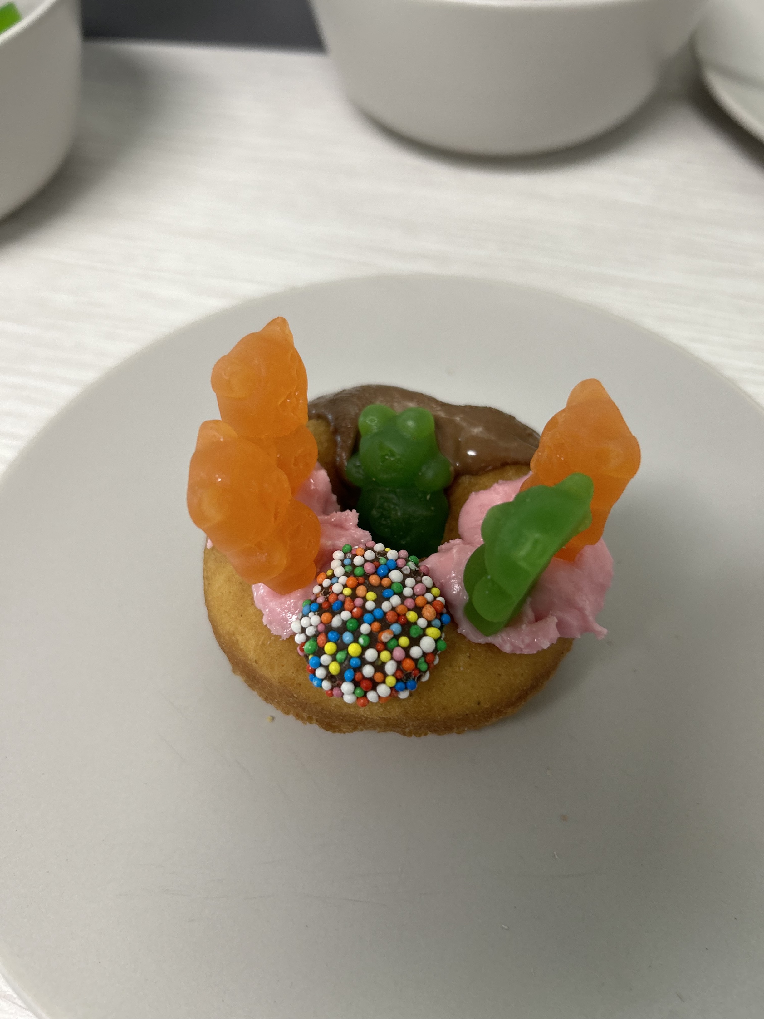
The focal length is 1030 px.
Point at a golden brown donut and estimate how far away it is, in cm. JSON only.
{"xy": [421, 713], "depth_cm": 17.4}
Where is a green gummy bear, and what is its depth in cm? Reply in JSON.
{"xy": [521, 547], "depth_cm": 14.0}
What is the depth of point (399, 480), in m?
0.182
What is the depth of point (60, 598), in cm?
19.8
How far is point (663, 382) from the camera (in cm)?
22.1
